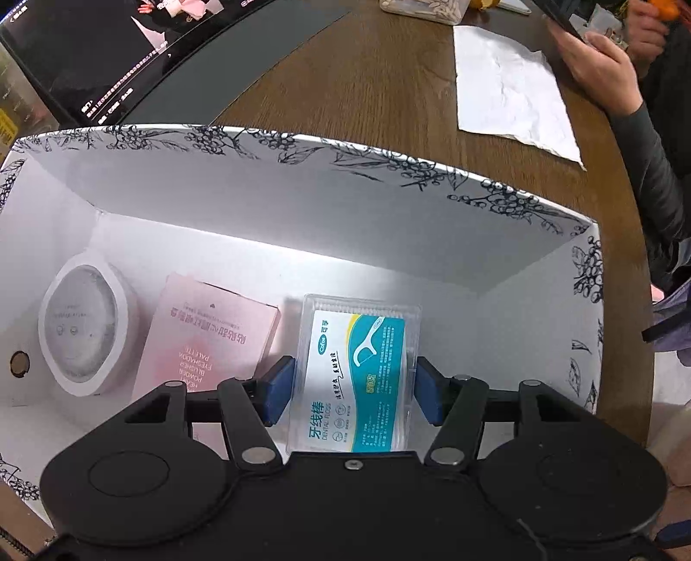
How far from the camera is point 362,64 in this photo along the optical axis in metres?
0.23

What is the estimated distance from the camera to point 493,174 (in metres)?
0.21

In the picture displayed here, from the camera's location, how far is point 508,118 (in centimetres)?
23.0

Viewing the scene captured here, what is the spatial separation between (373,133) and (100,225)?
0.677 ft

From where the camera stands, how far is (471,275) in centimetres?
16.2

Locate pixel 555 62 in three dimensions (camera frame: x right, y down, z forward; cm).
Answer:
(25.0, -27.6, 27.5)

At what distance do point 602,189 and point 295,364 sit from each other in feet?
0.96

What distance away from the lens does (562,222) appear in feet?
0.31

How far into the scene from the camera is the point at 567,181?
8.65 inches

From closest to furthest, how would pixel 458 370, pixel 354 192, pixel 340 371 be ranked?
pixel 354 192 < pixel 340 371 < pixel 458 370

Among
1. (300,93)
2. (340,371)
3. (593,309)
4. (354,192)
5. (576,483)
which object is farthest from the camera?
(300,93)

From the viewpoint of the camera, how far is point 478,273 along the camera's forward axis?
156 mm

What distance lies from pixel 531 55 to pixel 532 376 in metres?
0.37

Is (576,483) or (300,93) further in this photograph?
(300,93)

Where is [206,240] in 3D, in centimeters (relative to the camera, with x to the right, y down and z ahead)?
(-8.8, -2.5, 17.7)

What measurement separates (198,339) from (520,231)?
0.16 metres

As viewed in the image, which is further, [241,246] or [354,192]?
[241,246]

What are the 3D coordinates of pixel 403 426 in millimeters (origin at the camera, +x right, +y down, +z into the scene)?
(21, 62, 129)

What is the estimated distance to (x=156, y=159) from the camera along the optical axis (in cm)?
10.5

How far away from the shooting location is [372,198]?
11.3 cm

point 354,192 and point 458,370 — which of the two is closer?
point 354,192

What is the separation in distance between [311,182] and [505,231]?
74 millimetres

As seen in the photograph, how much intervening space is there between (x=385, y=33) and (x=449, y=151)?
6.47 inches
